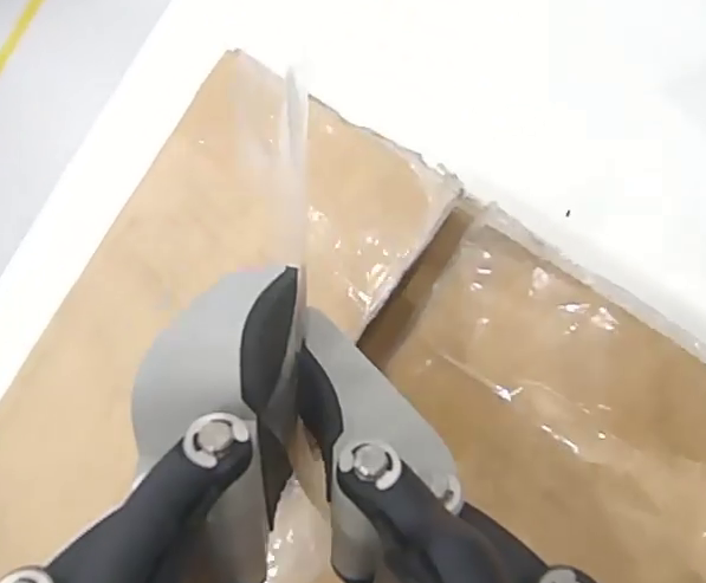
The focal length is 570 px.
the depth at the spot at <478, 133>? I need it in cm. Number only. 34.2
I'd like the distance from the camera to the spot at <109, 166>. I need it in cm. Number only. 49.0
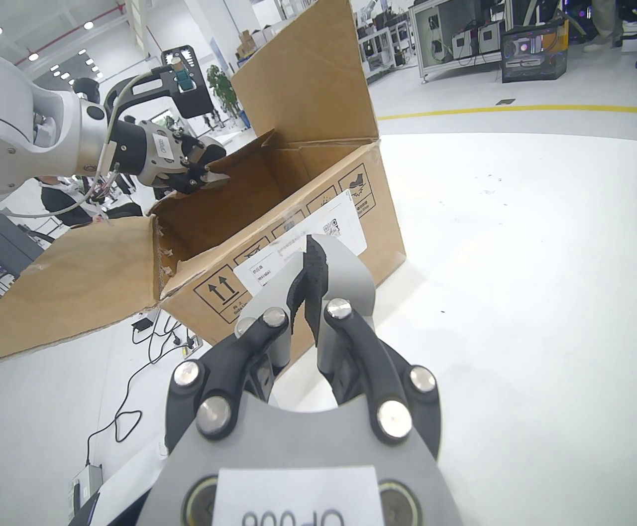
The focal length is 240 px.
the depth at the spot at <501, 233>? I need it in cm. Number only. 27.8
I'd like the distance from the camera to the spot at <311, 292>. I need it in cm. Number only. 10.9
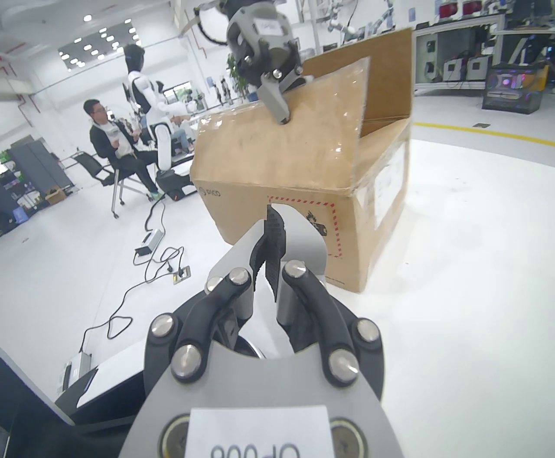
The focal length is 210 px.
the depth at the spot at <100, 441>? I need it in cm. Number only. 42.8
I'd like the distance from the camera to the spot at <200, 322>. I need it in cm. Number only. 6.7
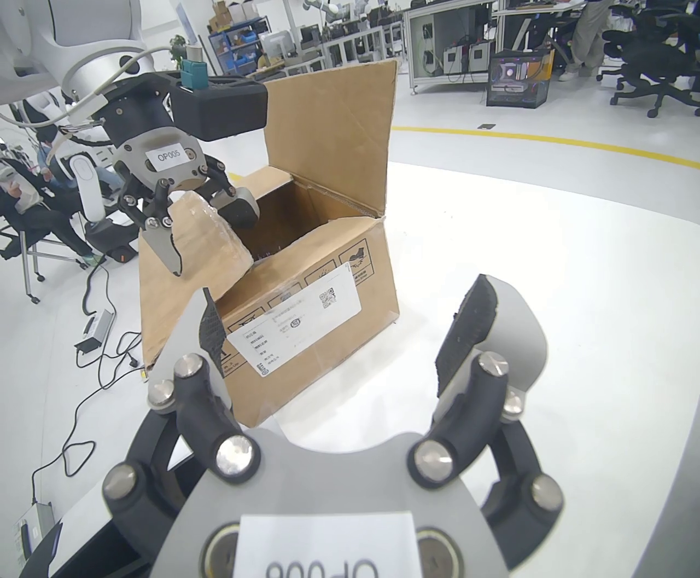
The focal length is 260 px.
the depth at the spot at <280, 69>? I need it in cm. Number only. 495.1
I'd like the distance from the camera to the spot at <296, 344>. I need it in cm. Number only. 27.9
